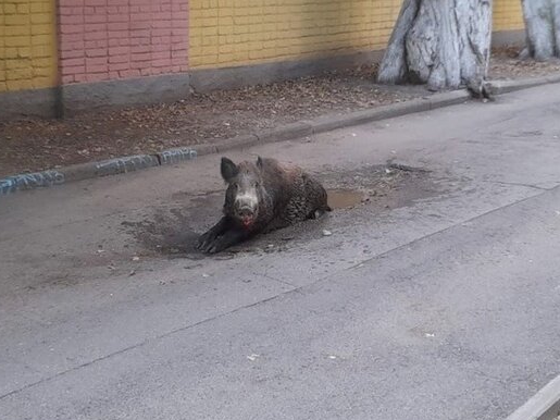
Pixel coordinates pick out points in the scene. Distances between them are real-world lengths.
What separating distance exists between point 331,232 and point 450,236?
91cm

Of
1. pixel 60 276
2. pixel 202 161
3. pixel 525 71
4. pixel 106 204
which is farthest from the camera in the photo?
pixel 525 71

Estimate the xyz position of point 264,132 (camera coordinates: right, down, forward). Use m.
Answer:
(-0.17, -0.87, 10.31)

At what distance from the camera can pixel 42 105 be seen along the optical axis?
10436 mm

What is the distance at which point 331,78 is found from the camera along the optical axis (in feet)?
46.6

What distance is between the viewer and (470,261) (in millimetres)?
6455

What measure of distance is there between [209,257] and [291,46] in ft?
25.9

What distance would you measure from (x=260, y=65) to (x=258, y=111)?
2.10 meters

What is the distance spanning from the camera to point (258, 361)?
482 cm

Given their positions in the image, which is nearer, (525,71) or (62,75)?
(62,75)

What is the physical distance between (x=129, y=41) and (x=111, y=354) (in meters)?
6.97

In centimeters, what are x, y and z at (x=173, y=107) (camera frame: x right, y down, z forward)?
(-132, -128, 1151)

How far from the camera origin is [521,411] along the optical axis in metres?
4.24

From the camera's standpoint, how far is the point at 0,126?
387 inches

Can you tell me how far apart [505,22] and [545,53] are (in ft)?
7.41

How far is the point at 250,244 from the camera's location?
22.6 feet

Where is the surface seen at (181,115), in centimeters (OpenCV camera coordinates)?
(-118, -112, 1102)

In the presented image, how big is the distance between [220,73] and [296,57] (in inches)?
70.1

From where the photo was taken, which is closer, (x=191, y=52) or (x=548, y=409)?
(x=548, y=409)

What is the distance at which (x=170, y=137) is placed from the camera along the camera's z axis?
9884mm

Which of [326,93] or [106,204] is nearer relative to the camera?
[106,204]

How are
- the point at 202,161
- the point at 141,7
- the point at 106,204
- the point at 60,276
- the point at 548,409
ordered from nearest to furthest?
the point at 548,409 < the point at 60,276 < the point at 106,204 < the point at 202,161 < the point at 141,7

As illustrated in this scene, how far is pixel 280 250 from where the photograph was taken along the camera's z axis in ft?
22.0
